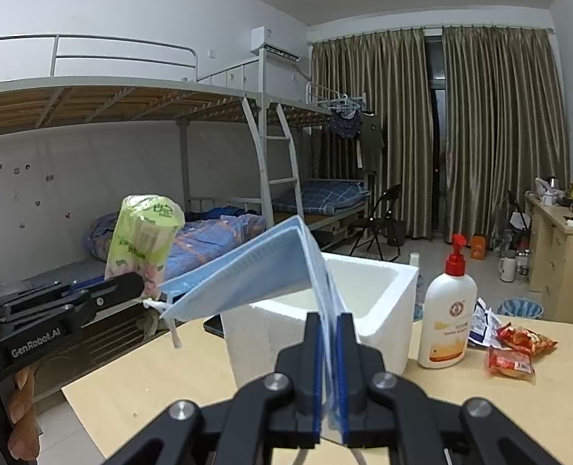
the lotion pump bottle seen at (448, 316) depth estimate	13.8 inches
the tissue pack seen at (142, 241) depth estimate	7.6 inches
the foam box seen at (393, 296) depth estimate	11.2 inches
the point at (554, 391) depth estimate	10.1 inches
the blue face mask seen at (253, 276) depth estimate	5.9 inches
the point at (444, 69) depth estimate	116.3 inches
